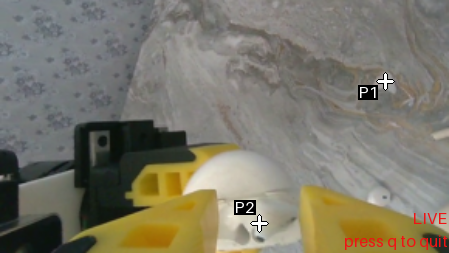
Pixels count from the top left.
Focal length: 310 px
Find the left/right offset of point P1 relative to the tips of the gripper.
right: 11.4 centimetres
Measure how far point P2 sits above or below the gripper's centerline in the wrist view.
down: 2.7 centimetres
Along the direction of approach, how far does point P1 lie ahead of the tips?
17.9 centimetres
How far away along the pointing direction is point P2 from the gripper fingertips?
1.5 centimetres
